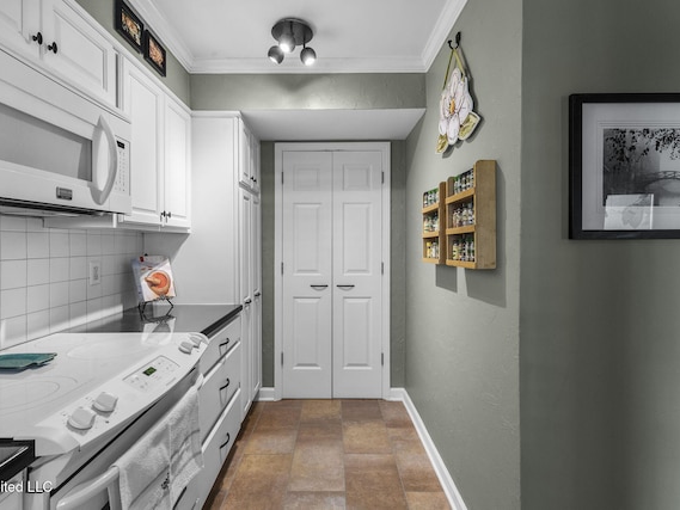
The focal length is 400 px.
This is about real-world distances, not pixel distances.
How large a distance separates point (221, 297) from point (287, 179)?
1.25 meters

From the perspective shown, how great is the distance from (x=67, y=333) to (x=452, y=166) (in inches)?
78.8

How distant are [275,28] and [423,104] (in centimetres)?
106

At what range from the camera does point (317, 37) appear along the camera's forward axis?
7.76 ft

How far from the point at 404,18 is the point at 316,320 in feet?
7.56

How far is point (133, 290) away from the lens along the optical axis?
2.50 metres

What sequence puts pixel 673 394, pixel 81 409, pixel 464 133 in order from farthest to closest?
pixel 464 133, pixel 673 394, pixel 81 409

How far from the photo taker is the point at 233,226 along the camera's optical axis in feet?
8.62

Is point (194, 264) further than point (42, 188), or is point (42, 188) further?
point (194, 264)

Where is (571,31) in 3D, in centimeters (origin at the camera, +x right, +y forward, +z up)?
(77, 133, 74)

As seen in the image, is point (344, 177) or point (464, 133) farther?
point (344, 177)

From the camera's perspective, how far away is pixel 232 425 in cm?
240

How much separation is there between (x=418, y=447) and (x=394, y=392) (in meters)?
0.82

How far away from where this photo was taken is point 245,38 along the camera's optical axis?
7.79 feet

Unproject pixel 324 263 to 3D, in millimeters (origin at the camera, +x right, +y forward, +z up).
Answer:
(-137, 3406, -71)

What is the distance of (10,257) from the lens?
1521 mm

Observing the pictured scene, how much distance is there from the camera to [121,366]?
4.22 ft

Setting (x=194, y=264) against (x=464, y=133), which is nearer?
(x=464, y=133)

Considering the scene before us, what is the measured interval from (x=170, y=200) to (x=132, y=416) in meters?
1.51

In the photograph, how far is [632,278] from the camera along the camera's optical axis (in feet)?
4.41

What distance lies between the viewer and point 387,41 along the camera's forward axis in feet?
7.97

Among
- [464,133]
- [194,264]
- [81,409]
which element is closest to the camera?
[81,409]

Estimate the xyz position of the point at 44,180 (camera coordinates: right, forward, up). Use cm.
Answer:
(-88, 116, 22)
